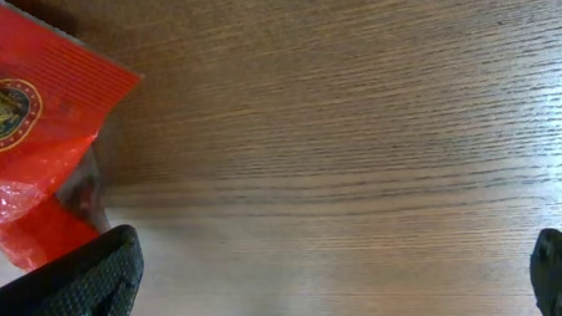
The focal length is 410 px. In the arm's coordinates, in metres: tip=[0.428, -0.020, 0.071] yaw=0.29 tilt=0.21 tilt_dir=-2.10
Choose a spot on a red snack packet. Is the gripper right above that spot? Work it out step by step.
Red snack packet: at (32, 90)
Where the gripper would land: (366, 82)
Offset right in the image ≈ -0.123 m
Offset up in the image ≈ 0.002 m
Image right, in the arm's axes = (cos(yaw), sin(yaw)) = (cos(0.29), sin(0.29)) = (0.958, 0.286)
Image up, in the arm's axes = (-sin(yaw), cos(yaw)) = (-0.286, 0.958)
Move = offset right × image right + offset up × image up = -0.123 × (0.958, 0.286) + 0.002 × (-0.286, 0.958) = (-0.118, -0.033) m
Goal = tip + move = (0.428, -0.020) + (-0.118, -0.033) = (0.310, -0.053) m
Length of the move = √((-0.118)² + (-0.033)²) = 0.123 m
Lined up (within 0.02 m)? 0.123 ≥ 0.02, so no
